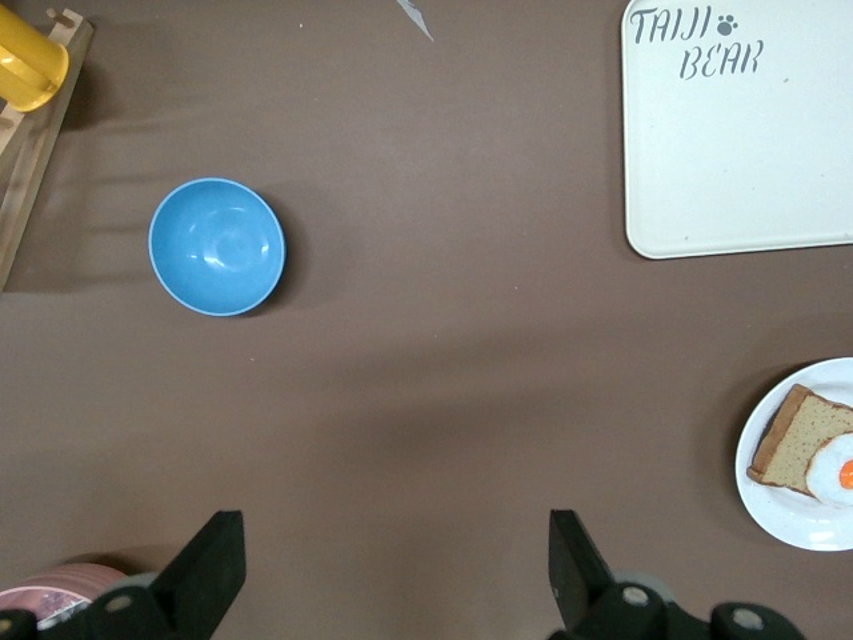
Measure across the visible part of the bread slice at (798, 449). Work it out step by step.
True span ≈ 10.3 cm
Opposite edges: (779, 486), (825, 401)
Apparent span = √((825 - 779)² + (486 - 401)²) = 97 px
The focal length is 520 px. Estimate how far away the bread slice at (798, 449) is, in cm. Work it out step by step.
Distance from the camera = focal length · true span / apparent span = 520 · 10.3 / 97 = 55.2 cm
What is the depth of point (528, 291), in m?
0.559
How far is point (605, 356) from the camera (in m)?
0.568
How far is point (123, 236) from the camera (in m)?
0.557
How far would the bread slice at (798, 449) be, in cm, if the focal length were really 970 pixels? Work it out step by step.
Distance from the camera = focal length · true span / apparent span = 970 · 10.3 / 97 = 103.0 cm
